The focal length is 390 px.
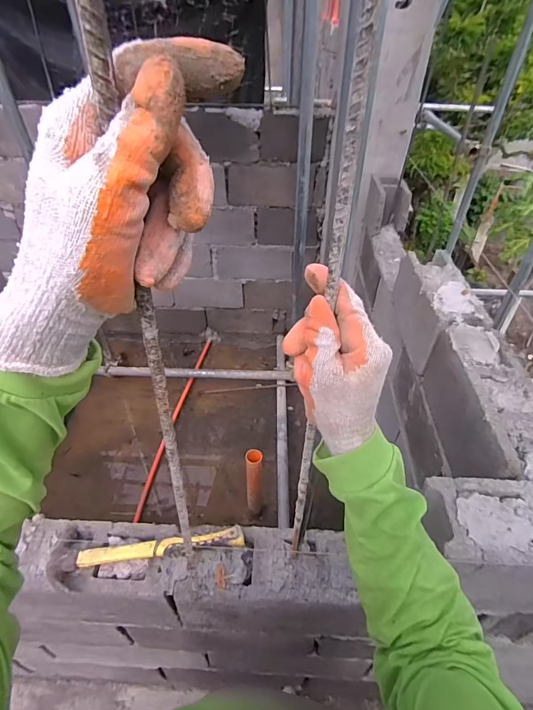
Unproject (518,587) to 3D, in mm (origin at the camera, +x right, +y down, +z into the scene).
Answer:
(370, 342, 572)

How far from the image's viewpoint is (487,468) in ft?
2.214

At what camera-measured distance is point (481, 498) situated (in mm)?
569

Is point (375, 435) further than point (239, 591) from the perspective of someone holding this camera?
No

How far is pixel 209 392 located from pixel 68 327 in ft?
6.029

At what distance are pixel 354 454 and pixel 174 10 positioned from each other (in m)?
2.315

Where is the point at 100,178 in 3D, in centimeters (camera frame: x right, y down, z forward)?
(-7.2, -7.6, 16.9)

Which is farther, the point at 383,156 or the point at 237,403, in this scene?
the point at 237,403

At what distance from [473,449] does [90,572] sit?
723 millimetres

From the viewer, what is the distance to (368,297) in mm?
1584

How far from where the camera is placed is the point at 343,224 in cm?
28.1

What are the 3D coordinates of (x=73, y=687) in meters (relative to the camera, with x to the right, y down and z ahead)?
(-0.573, 0.986, 1.155)

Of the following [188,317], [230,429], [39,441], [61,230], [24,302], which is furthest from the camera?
[188,317]

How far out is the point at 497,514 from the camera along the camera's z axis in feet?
1.799

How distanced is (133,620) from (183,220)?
849mm

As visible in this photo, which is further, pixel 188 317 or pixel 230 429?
pixel 188 317

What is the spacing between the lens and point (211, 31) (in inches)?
75.39

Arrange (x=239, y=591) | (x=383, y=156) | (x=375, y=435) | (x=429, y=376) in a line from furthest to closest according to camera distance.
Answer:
1. (x=383, y=156)
2. (x=429, y=376)
3. (x=239, y=591)
4. (x=375, y=435)

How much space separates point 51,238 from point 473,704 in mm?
407

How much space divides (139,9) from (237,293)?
1364 mm

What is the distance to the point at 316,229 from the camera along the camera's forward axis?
1.547 metres

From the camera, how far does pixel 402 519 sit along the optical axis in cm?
34.9

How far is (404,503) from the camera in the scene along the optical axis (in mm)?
351
